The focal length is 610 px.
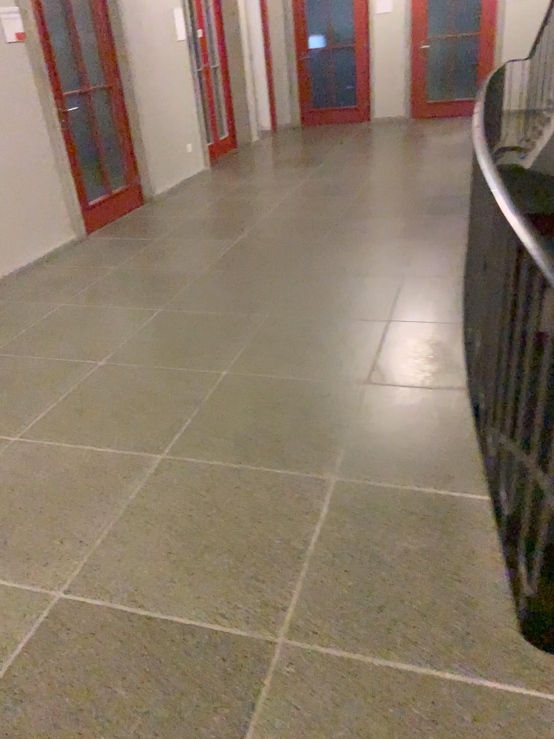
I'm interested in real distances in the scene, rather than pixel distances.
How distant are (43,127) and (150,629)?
400cm

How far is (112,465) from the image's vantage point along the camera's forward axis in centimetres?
238

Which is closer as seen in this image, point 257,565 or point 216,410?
point 257,565

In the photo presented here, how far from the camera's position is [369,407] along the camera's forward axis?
2572mm

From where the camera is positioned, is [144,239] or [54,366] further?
[144,239]

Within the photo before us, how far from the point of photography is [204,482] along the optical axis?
7.32 ft

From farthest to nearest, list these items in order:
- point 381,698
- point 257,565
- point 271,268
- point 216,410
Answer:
1. point 271,268
2. point 216,410
3. point 257,565
4. point 381,698

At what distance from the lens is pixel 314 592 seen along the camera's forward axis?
175cm

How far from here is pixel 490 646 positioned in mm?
1542

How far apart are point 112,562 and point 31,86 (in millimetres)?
3784

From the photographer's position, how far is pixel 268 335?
3268 millimetres

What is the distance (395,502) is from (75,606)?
3.42 ft

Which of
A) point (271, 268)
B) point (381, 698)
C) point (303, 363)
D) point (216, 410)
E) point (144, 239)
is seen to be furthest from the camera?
point (144, 239)

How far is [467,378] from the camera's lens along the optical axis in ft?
8.81

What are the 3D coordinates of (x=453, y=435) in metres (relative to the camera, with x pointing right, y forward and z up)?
(0.67, 2.34, -0.28)

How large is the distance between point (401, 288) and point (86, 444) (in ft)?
6.70

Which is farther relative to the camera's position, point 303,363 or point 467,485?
point 303,363

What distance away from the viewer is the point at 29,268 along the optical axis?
4.59 m

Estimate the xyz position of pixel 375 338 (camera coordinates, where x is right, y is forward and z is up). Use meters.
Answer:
(0.50, 3.12, 0.12)

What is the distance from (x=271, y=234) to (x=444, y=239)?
132 cm

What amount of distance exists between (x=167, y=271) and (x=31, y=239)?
1.11 m

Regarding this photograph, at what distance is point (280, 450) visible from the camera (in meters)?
2.37

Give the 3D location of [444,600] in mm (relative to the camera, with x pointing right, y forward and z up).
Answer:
(461, 1680, -654)
